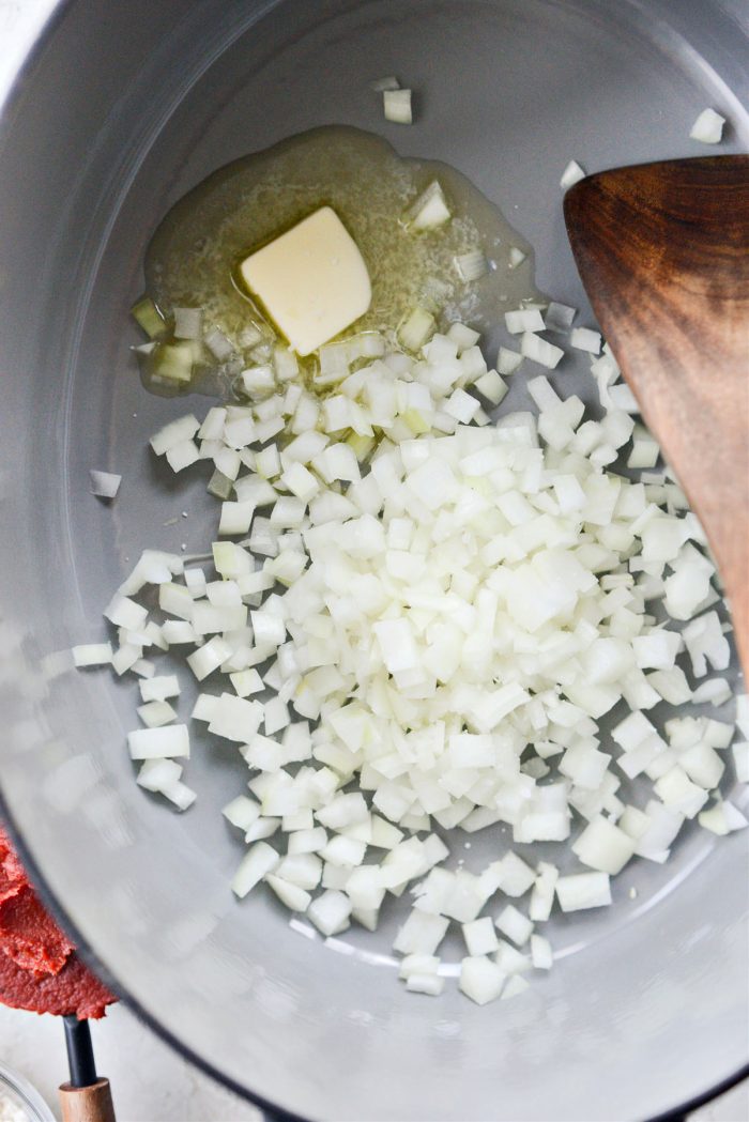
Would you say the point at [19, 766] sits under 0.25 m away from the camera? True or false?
false
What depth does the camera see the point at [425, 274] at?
approx. 0.394 m
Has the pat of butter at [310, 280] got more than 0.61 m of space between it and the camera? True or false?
false
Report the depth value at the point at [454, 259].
approx. 0.395 m
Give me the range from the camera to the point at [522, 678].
approx. 0.382 m
